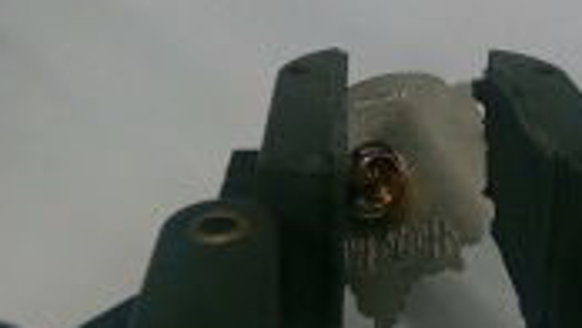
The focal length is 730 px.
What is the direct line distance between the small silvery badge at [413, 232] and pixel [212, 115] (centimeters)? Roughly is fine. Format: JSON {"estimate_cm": 7}
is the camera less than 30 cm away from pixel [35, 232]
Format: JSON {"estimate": true}
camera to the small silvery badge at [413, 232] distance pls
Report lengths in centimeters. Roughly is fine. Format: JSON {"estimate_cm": 9}
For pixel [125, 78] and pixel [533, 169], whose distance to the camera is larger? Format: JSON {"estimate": "pixel [125, 78]"}
